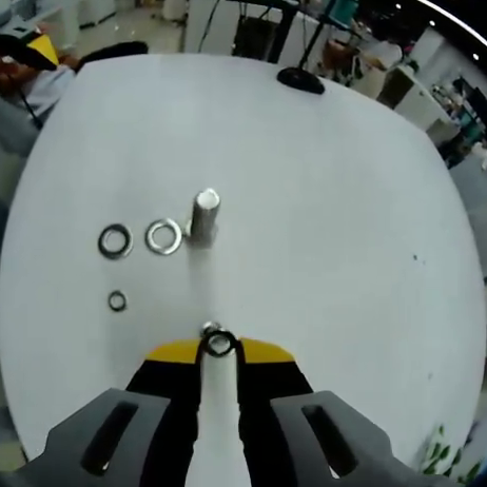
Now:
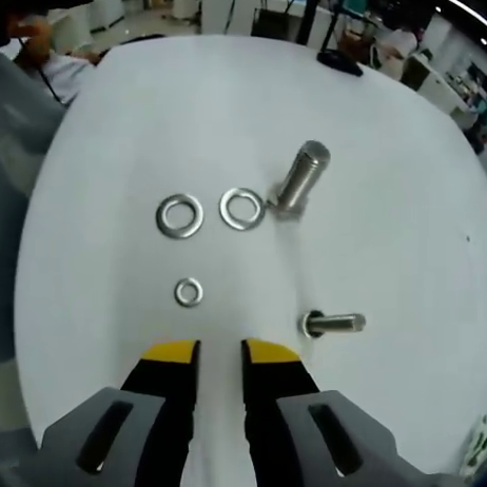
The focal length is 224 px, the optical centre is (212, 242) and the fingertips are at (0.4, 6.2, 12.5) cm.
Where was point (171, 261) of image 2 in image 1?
[107, 277]
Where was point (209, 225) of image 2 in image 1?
[137, 249]
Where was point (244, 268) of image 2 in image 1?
[161, 285]
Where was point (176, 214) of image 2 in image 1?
[113, 240]
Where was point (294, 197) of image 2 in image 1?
[200, 232]
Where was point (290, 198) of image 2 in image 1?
[197, 233]
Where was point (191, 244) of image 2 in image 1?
[123, 263]
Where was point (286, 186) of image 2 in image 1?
[194, 222]
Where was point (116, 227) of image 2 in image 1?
[70, 247]
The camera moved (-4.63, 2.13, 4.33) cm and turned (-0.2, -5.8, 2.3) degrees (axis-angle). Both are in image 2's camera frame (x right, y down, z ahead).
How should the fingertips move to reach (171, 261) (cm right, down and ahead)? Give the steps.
Same point in image 1: (107, 277)
Lens distortion: too large to triangulate
Estimated depth ≈ 15.3 cm
Right of the camera = (x − centre x) × depth ÷ focal length = (171 − 212) × 15.3 ÷ 224 = -2.8 cm
Down from the camera = (y − centre y) × depth ÷ focal length = (261 − 242) × 15.3 ÷ 224 = 1.3 cm
Offset = (right, down, depth) − fingertips = (-2.8, 1.3, 15.3) − (0.4, 6.2, 12.5) = (-3.2, -4.9, 2.8) cm
Between the fingers? no
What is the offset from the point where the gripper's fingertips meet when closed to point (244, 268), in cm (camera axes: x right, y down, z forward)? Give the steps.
Same point in image 1: (161, 285)
Lens distortion: small
Corrected for the turn = (161, 285) rotated by (0.2, 5.8, -2.3) degrees = (186, 285)
Disparity in x = 186 − 244 = -58 px
Pixels from centre = 186 − 212 = -26 px
Depth = (focal length × move right − pixels from centre × move ahead) ÷ disparity = (224 × (-4.63) − (-26) × 4.33) ÷ (-58) = (-1037.12 − (-112.58)) ÷ (-58) = -924.54 ÷ (-58) = 15.9 cm
Right of the camera = (x − centre x) × depth ÷ focal length = (244 − 212) × 15.9 ÷ 224 = 2.3 cm
Down from the camera = (y − centre y) × depth ÷ focal length = (268 − 242) × 15.9 ÷ 224 = 1.8 cm
Offset = (right, down, depth) − fingertips = (2.3, 1.8, 15.9) − (0.4, 6.2, 12.5) = (1.9, -4.4, 3.4) cm
Between the fingers? no
